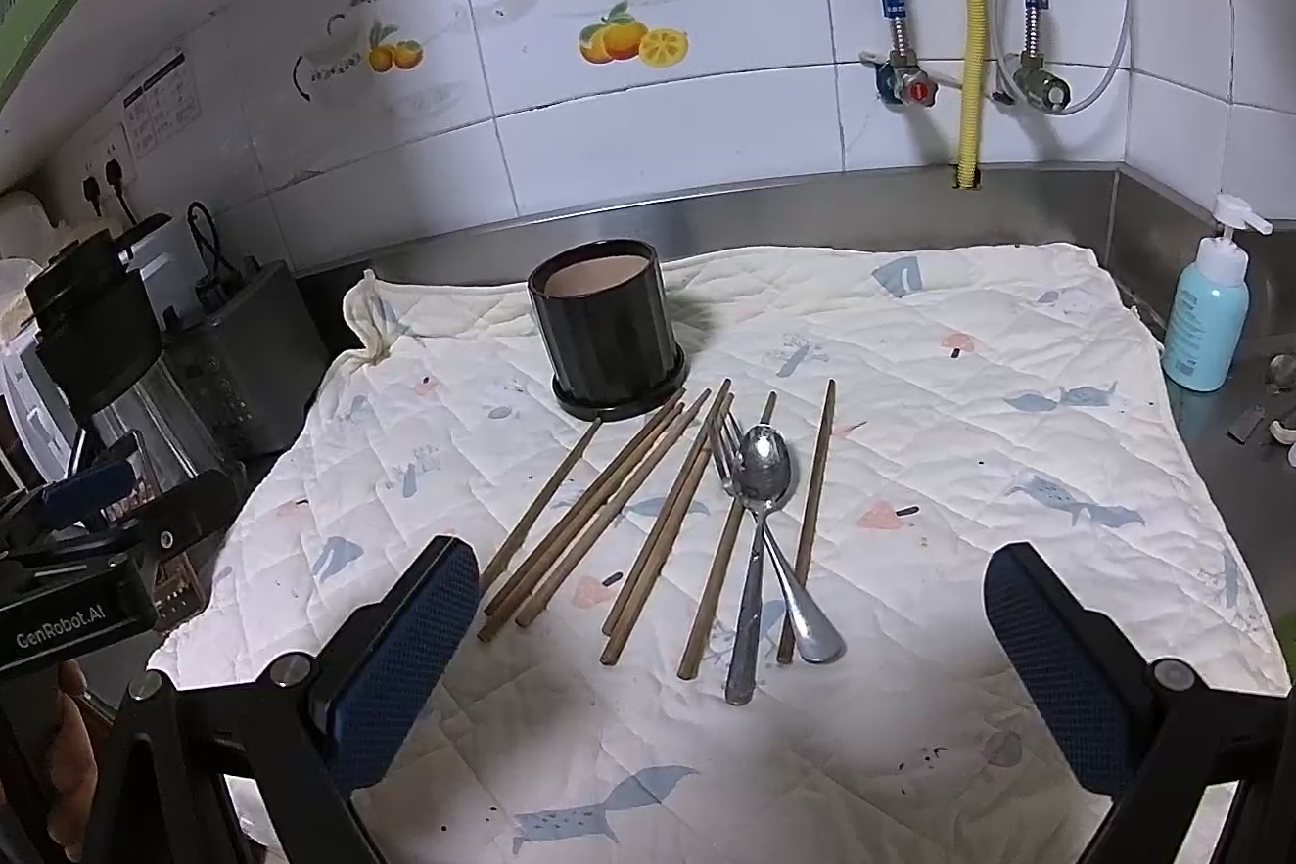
Which way should I slide the crop box to centre the quilted white cloth @ [970, 472], right or left? Answer: right
Which side of centre, left or right, is the only one the blue soap bottle @ [1207, 315] is absent from? Answer: left
